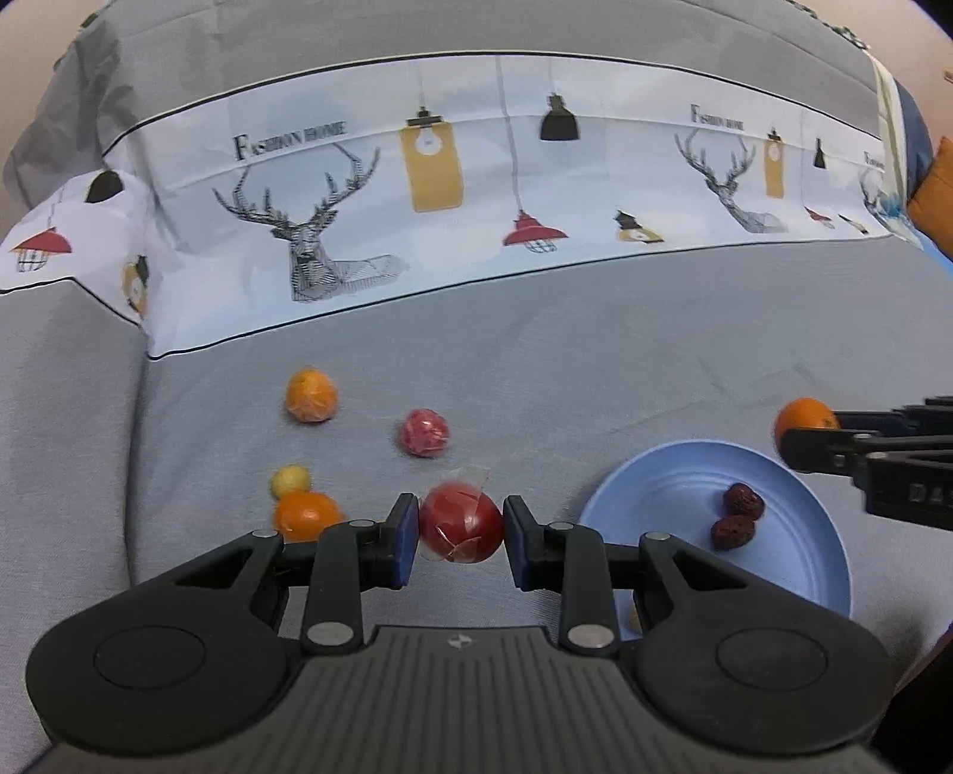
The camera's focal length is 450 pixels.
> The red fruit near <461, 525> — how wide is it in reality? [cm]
Roughly 3.1 centimetres.
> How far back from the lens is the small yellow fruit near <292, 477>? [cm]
Roughly 26.5 centimetres.
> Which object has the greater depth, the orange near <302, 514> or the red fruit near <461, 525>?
The orange.
